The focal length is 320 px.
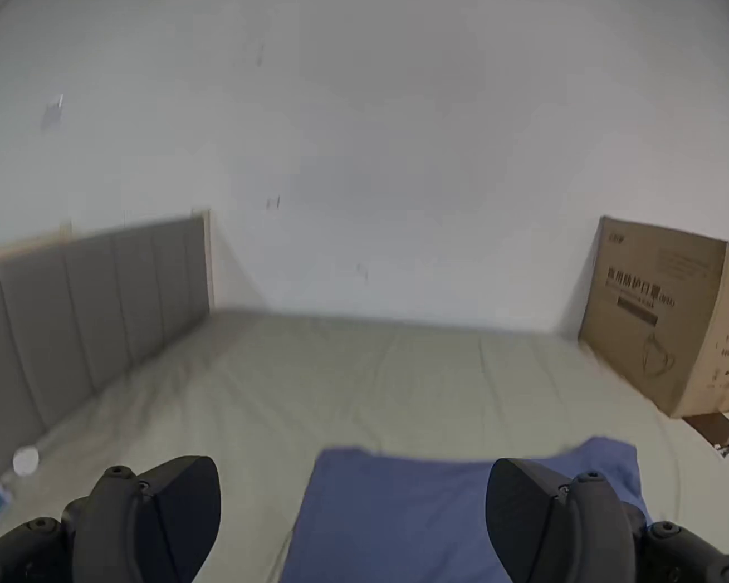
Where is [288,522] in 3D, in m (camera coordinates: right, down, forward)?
(-0.102, 0.311, 0.343)

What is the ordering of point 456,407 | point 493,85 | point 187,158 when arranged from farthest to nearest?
point 187,158 > point 493,85 > point 456,407

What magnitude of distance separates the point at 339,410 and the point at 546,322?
955 mm

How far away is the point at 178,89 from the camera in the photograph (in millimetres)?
976

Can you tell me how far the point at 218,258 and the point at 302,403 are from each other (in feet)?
2.577

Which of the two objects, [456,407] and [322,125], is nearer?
[456,407]

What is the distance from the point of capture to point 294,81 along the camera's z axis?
967mm

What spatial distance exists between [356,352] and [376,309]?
31.6cm

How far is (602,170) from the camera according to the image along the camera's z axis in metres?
0.962

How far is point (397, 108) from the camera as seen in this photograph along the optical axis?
0.980 meters

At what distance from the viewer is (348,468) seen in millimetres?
456

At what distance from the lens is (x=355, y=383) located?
0.714 meters

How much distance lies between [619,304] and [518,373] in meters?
0.531

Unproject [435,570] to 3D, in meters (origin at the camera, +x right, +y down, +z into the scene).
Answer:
(0.092, 0.340, 0.281)

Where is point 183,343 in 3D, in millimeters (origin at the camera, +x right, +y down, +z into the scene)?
(-549, 151, 849)

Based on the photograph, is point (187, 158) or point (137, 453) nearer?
point (137, 453)

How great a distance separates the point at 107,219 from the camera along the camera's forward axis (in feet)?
3.698

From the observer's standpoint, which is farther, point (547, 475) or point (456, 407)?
point (456, 407)

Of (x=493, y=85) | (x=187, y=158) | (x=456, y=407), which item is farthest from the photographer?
(x=187, y=158)

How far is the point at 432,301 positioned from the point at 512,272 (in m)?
0.326

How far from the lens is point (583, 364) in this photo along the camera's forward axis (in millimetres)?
871

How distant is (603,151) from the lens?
94.0cm

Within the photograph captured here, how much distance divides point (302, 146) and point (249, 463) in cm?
99.0
